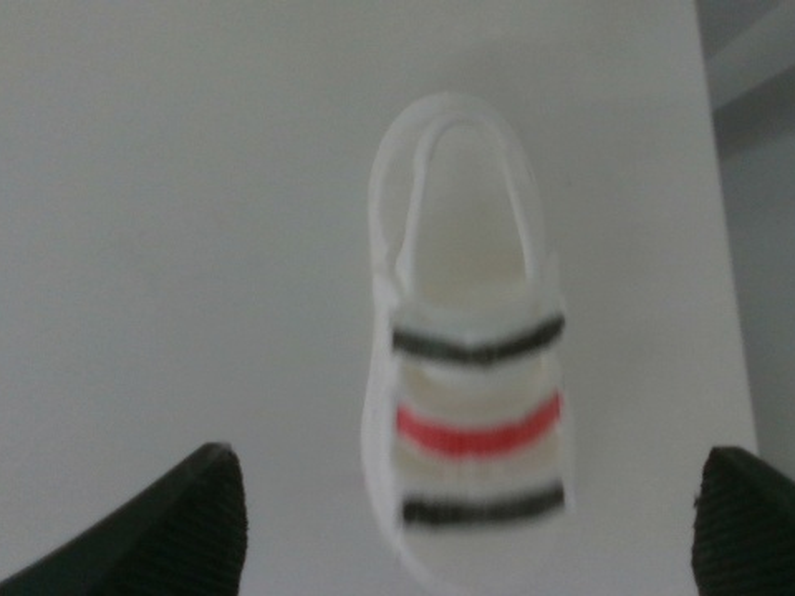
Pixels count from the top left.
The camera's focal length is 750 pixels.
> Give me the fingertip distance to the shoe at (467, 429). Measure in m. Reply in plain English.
Measured at the fingertips, my distance to the shoe at (467, 429) is 0.054 meters.
